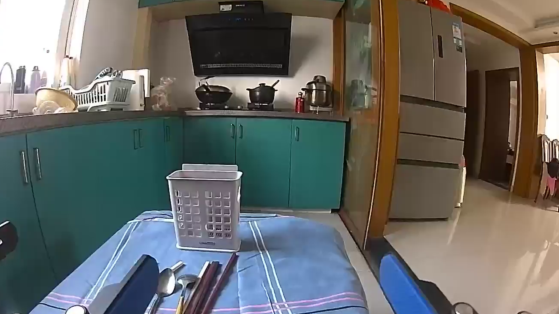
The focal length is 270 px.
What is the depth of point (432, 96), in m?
1.720
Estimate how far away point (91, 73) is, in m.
1.400
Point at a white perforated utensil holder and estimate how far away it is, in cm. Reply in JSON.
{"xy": [206, 197], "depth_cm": 50.0}
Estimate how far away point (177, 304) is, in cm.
35.8
